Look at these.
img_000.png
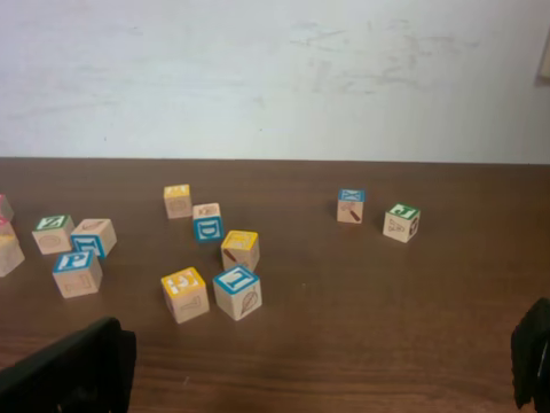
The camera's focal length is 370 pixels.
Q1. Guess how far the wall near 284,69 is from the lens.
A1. 576mm

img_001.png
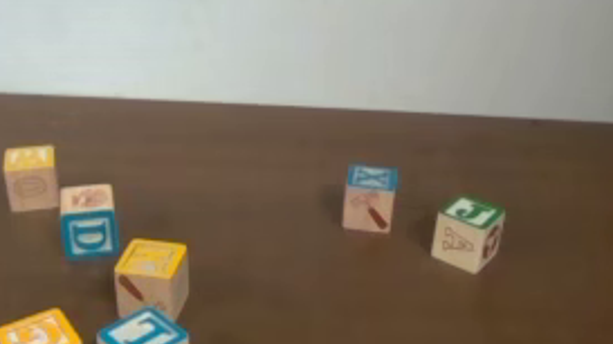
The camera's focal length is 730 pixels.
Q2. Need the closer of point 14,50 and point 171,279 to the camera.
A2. point 171,279

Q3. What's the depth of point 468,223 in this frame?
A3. 435mm

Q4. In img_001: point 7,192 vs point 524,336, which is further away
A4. point 7,192

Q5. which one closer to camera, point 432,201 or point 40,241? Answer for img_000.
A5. point 40,241

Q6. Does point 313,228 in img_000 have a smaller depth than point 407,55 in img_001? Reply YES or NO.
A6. YES

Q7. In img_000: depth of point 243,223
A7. 477mm

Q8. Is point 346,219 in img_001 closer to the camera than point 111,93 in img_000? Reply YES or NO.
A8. YES

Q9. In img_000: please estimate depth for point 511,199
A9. 510mm

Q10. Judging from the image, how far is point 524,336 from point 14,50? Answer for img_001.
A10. 481mm

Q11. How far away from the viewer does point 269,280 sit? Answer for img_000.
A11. 379mm

